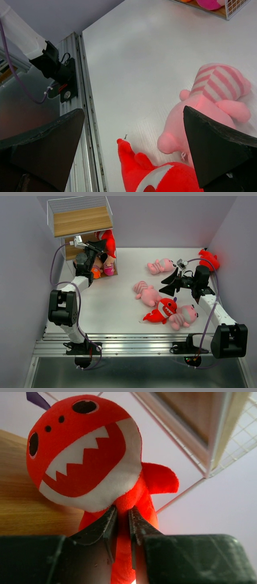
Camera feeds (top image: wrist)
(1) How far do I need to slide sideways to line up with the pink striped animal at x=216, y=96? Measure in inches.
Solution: 5.3 in right
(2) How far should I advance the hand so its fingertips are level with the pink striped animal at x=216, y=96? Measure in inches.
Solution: 3.7 in
